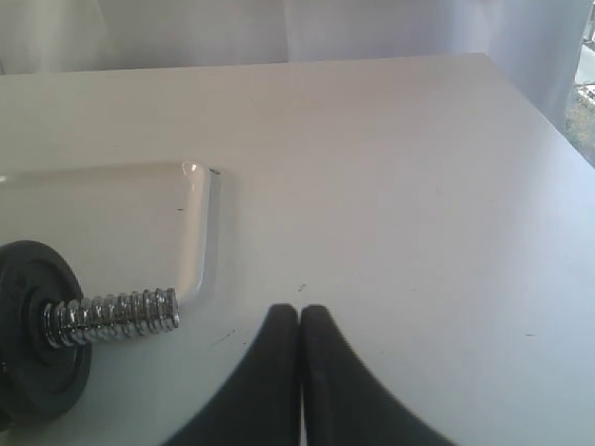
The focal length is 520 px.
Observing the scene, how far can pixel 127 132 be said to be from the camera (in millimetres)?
591

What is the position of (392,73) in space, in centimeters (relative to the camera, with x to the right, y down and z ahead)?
(13.2, -20.9, 72.0)

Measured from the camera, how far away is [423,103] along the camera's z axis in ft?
2.110

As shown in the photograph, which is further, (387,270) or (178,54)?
(178,54)

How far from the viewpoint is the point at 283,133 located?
58.7 centimetres

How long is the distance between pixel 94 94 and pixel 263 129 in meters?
0.248

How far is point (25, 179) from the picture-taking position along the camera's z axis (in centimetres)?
50.9

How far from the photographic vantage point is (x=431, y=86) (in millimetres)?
682

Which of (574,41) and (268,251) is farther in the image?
(574,41)

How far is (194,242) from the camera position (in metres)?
0.432

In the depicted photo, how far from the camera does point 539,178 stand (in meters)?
0.506

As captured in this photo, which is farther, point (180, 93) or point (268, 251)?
point (180, 93)

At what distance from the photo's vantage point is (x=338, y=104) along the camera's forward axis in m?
0.645

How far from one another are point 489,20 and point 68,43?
587 mm

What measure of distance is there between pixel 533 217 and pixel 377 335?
200 millimetres

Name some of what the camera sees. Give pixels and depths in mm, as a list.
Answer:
- outer plate [20,330]: 236 mm

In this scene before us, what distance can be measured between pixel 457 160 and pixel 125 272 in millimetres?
341

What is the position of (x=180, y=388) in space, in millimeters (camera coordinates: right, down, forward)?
(-71, 101, 321)
